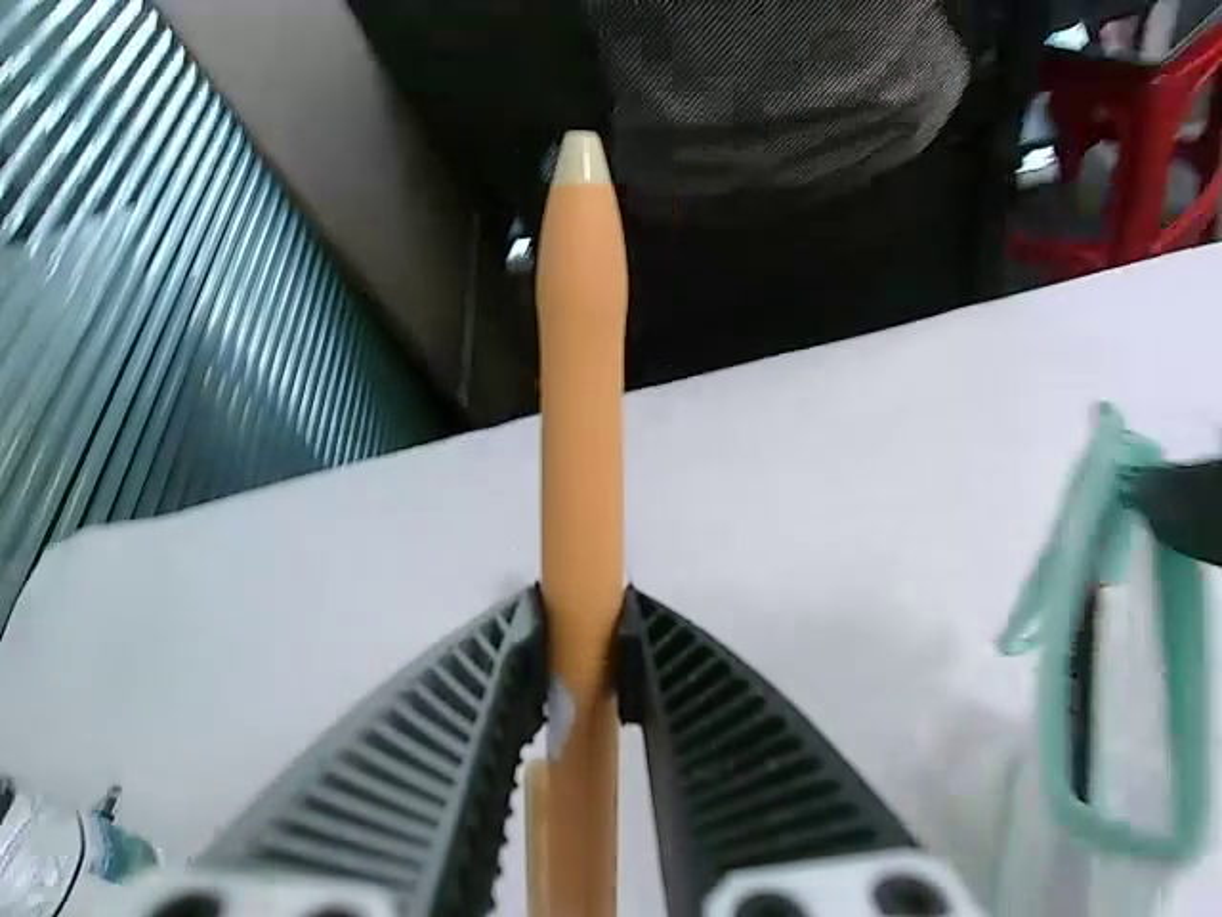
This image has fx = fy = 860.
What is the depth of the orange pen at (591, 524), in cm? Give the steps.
Physical span ≈ 1.2 cm
Edge pixels: (541, 524), (623, 525)
Apparent span = √((623 - 541)² + (525 - 524)²) = 82 px
Distance = focal length × physical span / apparent span = 860 × 1.2 / 82 = 12.6 cm
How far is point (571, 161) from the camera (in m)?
0.126
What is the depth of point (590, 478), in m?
0.126
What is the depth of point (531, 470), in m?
0.588
